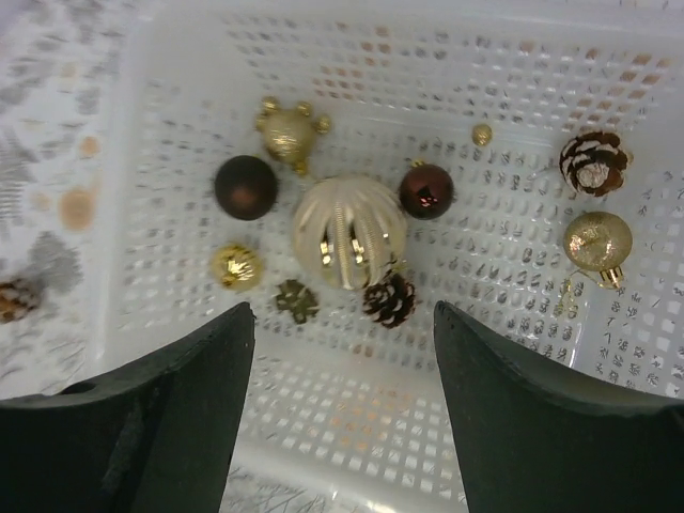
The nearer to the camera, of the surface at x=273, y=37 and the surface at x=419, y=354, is the surface at x=273, y=37.
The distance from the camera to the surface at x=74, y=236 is 15.1 inches.
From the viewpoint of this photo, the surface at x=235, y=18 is 9.2 inches away.
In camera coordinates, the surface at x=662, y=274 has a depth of 9.3 inches.
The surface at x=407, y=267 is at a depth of 12.2 inches.
